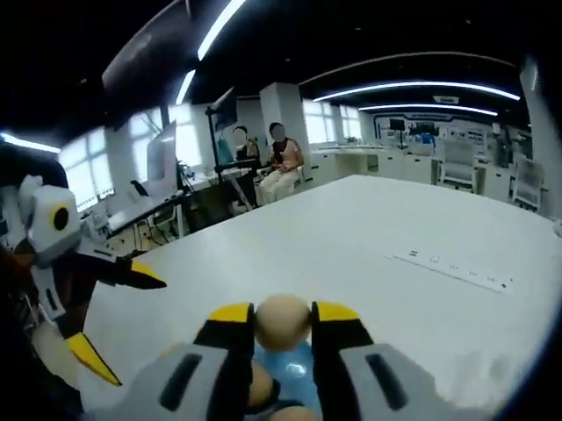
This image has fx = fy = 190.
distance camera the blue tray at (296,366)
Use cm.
Around 13 centimeters.
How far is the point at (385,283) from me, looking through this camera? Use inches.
Somewhere near 9 inches.
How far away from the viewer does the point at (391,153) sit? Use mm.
Maybe 2026 millimeters.
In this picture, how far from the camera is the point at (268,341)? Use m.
It's 0.09 meters away.
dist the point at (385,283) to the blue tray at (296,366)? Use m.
Looks like 0.17 meters.
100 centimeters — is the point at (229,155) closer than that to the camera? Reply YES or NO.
NO
